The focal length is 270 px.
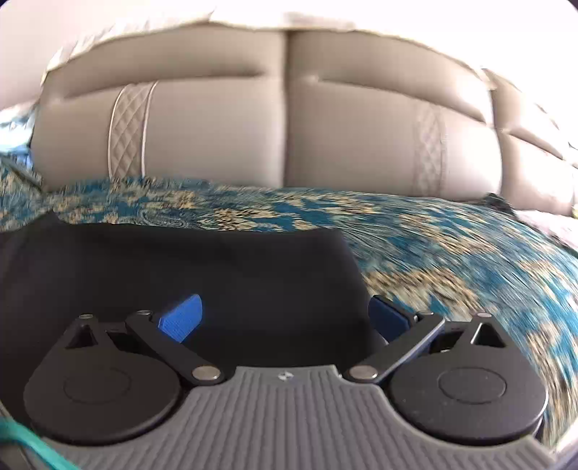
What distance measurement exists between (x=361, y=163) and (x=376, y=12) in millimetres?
471

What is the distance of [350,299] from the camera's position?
175mm

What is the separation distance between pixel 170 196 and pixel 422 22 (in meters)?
0.839

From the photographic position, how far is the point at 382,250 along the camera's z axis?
257 millimetres

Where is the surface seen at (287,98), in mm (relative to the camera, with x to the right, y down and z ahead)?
(0, -284, 548)

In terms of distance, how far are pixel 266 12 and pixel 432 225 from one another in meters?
0.630

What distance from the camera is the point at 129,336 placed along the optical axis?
76 mm

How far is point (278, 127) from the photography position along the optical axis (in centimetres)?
53.7

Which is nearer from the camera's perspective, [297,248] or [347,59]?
[297,248]

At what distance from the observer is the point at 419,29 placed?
21.68 inches

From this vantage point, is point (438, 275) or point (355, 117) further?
point (355, 117)

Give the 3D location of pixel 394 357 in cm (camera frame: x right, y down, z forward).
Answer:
(2.8, 3.5, 6.1)

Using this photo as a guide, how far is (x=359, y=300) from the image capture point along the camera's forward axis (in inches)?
6.90

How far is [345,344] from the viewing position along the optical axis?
0.147 m

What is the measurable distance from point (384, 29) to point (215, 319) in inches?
29.45

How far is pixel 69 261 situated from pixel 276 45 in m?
0.610

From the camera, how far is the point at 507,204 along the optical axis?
52.8 cm

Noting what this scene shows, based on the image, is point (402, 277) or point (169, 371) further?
point (402, 277)

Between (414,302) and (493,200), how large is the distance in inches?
23.32

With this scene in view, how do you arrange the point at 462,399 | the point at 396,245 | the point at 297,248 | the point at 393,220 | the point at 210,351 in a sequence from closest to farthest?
the point at 462,399
the point at 210,351
the point at 297,248
the point at 396,245
the point at 393,220

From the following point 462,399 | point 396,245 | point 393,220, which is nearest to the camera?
point 462,399

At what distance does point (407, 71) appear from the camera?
553 mm

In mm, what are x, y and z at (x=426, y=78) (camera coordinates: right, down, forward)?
(365, -390, 562)
